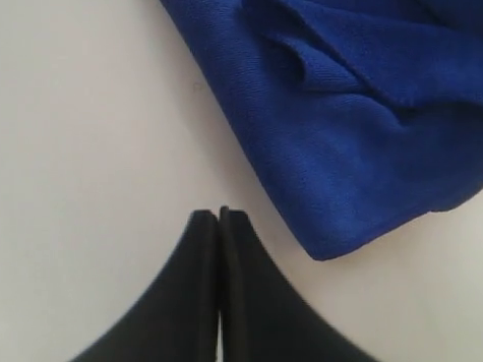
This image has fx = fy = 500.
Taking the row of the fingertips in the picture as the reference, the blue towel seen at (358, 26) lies above it.
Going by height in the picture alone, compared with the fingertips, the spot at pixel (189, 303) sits lower.
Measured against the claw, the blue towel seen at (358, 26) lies right.
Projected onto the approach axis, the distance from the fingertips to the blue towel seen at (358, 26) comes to 0.182 metres.
